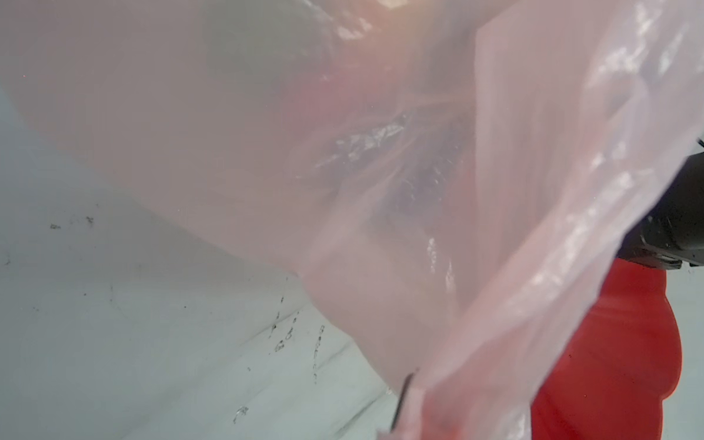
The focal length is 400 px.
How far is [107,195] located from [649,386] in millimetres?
396

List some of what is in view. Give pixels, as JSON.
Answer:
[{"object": "green fruit", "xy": [247, 25]}]

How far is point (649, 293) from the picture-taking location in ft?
1.08

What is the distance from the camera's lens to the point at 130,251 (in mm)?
238

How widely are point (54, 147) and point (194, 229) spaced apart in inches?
3.06

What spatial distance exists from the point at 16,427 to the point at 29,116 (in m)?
0.14

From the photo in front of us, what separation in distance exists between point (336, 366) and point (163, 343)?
0.09 m

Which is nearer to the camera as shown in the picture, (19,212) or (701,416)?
(19,212)

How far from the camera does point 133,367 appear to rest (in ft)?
0.74

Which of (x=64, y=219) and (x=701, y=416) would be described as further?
(x=701, y=416)

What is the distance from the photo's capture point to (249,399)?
0.24 meters

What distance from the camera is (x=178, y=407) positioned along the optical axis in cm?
22.9

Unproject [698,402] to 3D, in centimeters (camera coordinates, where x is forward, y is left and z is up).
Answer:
(37.7, -36.5, -18.1)

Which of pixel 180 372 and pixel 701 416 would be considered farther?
pixel 701 416

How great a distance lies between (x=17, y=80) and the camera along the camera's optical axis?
0.24 metres

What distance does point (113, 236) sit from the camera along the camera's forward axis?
0.779 ft

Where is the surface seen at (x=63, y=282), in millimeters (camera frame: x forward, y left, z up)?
(226, 135, -26)

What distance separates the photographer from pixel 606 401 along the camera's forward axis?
0.29 meters
